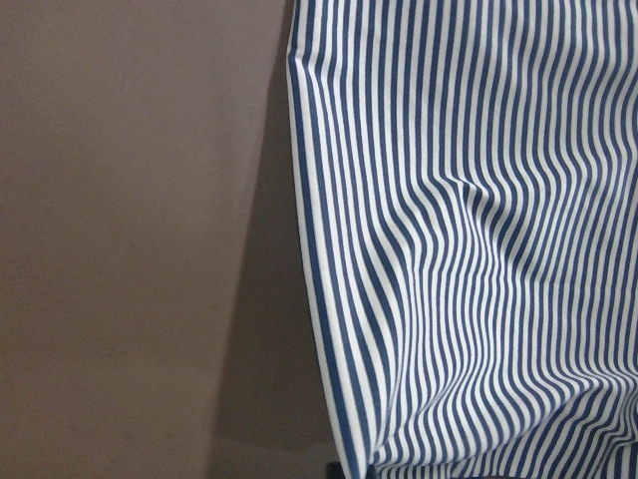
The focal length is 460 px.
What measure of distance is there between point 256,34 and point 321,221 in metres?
0.090

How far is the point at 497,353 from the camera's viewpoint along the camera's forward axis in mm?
267

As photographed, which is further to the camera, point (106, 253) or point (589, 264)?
point (589, 264)

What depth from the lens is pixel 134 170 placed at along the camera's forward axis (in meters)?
0.204

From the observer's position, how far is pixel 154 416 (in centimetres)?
21.3

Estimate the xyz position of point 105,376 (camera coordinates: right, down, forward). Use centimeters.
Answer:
(-9.6, 6.0, 20.7)

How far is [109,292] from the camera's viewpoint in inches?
8.08

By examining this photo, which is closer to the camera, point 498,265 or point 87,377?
point 87,377

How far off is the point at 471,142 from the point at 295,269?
129 mm

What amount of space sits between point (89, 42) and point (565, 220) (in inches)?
10.50

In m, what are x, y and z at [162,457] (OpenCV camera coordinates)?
(-0.073, 0.100, 0.215)

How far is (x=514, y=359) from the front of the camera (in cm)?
27.0

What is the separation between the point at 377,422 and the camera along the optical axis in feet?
0.596

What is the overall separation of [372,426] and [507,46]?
0.708 ft

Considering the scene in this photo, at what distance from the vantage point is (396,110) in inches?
10.10

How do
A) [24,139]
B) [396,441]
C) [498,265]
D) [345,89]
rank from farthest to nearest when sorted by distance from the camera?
[498,265] → [345,89] → [396,441] → [24,139]

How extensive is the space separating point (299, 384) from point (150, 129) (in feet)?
0.451

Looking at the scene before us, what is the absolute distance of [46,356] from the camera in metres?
0.201

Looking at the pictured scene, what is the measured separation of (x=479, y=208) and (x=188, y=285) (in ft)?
0.535

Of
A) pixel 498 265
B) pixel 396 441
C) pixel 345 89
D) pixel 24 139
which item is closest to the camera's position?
pixel 24 139

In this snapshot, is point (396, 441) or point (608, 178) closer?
point (396, 441)

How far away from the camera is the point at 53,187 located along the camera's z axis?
197 mm

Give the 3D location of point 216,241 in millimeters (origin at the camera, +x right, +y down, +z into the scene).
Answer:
(-47, 0, 214)
